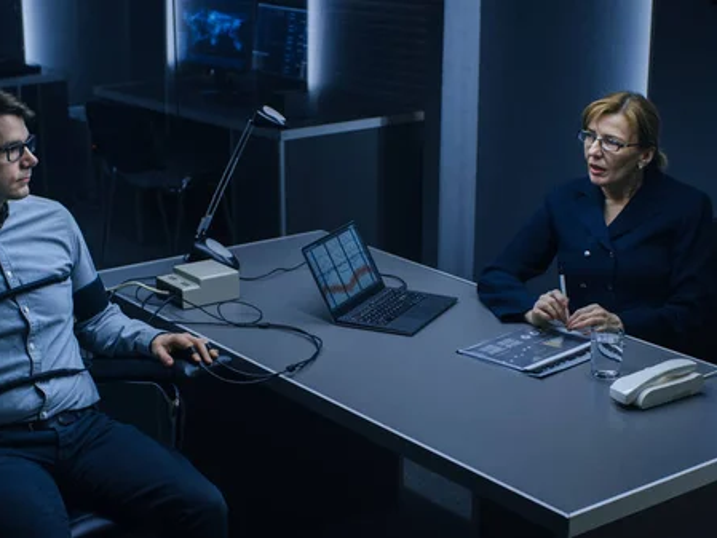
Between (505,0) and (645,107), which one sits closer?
(645,107)

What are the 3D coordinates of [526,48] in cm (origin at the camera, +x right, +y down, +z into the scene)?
(64, -84, 500)

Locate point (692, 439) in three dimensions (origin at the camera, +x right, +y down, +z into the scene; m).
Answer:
(0.60, 0.31, 2.36)

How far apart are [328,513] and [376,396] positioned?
1062mm

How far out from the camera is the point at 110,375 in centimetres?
276

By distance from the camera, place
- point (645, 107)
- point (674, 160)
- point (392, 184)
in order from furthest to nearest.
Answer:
point (392, 184)
point (674, 160)
point (645, 107)

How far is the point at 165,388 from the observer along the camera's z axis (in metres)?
2.77

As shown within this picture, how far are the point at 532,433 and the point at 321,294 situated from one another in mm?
797

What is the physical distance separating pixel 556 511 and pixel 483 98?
3263 mm

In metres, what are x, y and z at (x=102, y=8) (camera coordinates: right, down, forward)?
(-0.92, -0.94, 4.73)

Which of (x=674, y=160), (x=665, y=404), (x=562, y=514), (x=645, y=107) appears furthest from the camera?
(x=674, y=160)

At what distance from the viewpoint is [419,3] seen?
510cm

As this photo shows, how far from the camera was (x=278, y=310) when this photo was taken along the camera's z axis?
311 centimetres

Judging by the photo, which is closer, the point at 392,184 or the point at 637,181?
the point at 637,181

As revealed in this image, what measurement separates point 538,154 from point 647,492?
9.89ft

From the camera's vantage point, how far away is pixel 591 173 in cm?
323

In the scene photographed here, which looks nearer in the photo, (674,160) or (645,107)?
(645,107)

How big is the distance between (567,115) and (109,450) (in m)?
2.79

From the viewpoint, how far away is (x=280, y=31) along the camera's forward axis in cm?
539

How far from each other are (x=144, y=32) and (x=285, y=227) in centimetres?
91

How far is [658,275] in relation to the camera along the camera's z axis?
3.18 meters

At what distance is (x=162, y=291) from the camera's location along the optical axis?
319 cm

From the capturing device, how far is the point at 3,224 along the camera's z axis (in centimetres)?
273
